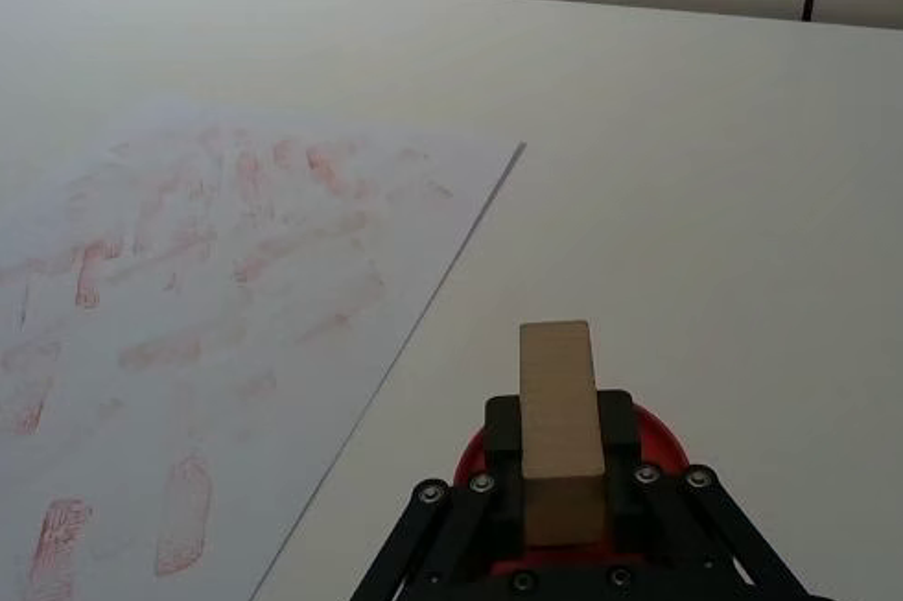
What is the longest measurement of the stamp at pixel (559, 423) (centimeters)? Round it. close to 5 cm
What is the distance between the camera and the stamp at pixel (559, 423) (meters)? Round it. That's 0.17 m.
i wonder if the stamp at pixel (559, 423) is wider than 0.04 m no
